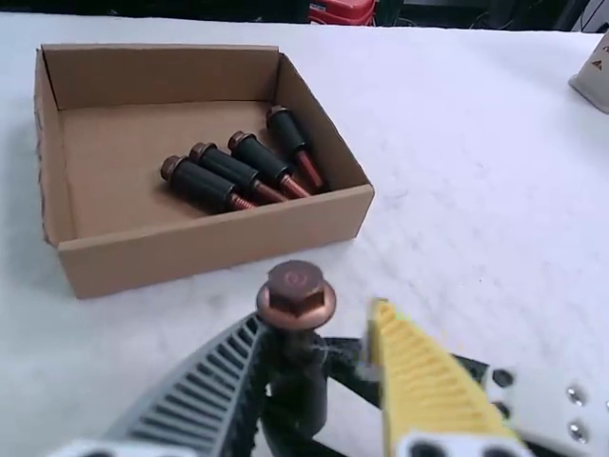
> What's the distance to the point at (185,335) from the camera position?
~19.8 cm.
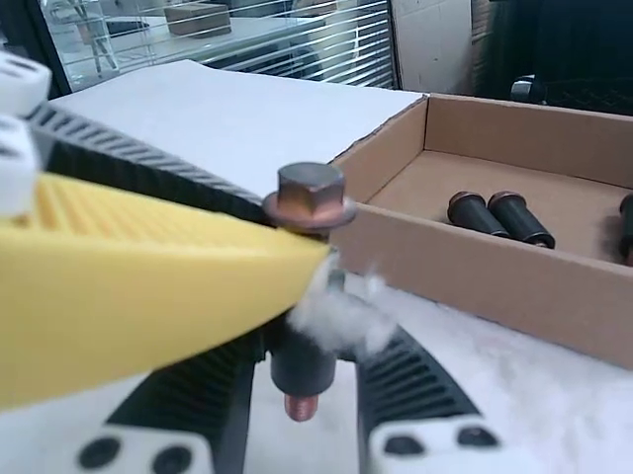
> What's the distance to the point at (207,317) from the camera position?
~7.4 cm.
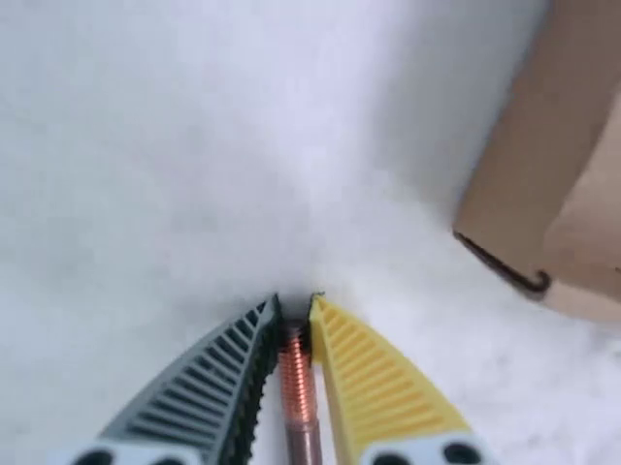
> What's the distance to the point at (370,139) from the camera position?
~11.1 cm.
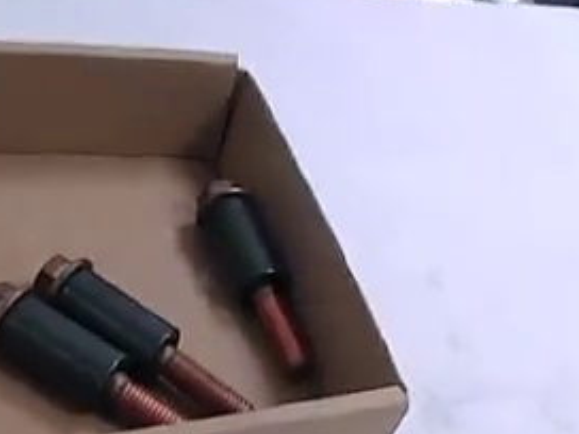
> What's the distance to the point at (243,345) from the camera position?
~28.6 cm.
